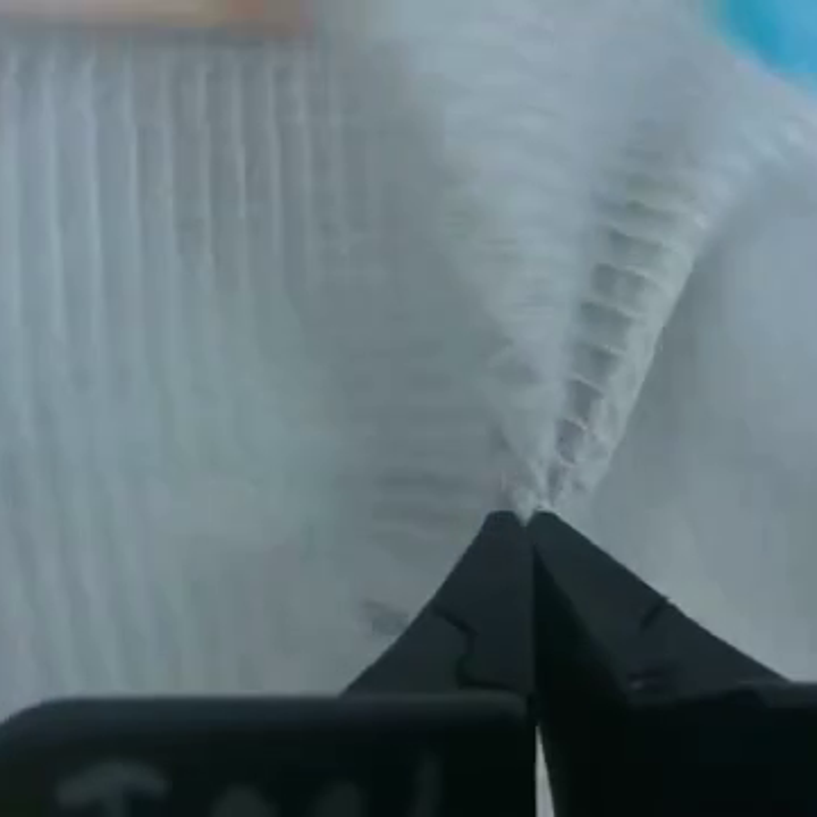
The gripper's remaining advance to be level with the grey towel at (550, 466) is 62 mm.
